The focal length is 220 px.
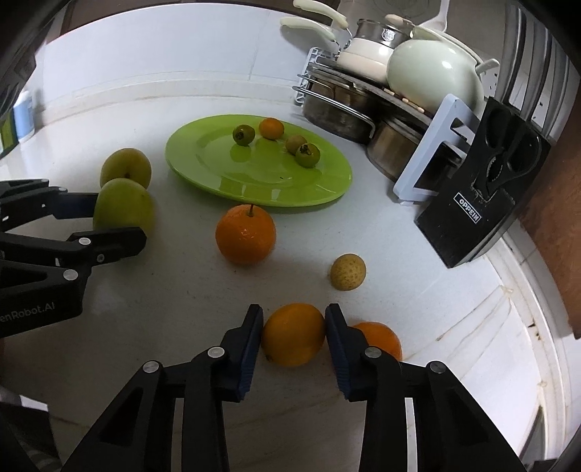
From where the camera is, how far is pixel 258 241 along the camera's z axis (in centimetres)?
13.6

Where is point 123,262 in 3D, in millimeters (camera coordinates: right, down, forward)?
(-120, 9, 124)

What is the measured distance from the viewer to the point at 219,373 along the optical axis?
0.07 metres

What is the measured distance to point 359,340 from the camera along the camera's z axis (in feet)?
0.28

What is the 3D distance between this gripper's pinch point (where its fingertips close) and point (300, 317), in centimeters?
2.2

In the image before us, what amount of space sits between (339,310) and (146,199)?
0.14 metres

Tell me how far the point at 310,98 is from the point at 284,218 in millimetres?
344

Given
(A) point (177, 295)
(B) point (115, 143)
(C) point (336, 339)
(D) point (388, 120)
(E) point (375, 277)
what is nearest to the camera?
(C) point (336, 339)

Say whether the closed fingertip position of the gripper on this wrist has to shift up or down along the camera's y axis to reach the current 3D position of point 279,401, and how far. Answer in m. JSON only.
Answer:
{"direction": "down", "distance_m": 0.047}

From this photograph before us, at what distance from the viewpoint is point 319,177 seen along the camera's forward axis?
0.790ft

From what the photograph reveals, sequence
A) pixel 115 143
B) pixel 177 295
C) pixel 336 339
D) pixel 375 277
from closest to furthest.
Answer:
pixel 336 339 < pixel 177 295 < pixel 375 277 < pixel 115 143

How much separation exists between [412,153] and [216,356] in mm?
351

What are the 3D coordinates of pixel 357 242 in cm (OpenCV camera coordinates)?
(5.9, -0.6, 20.4)

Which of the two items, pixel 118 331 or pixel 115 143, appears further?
pixel 115 143

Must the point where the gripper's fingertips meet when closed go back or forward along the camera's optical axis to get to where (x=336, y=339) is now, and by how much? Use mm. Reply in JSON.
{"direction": "back", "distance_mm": 40}

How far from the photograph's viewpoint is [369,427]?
0.152 ft

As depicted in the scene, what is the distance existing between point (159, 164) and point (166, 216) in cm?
9.0

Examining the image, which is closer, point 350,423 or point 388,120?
point 350,423

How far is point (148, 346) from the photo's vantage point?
0.326ft

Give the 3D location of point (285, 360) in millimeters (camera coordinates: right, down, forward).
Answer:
(-4, 55, 102)

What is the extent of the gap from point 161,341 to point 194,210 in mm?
110

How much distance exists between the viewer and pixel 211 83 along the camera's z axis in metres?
0.38

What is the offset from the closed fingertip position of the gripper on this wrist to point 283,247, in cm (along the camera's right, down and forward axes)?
(-1.0, -3.8, 4.5)

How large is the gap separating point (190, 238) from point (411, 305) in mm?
190

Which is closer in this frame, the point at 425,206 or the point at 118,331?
the point at 118,331

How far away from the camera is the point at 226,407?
93mm

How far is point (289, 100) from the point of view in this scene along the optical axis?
48.1cm
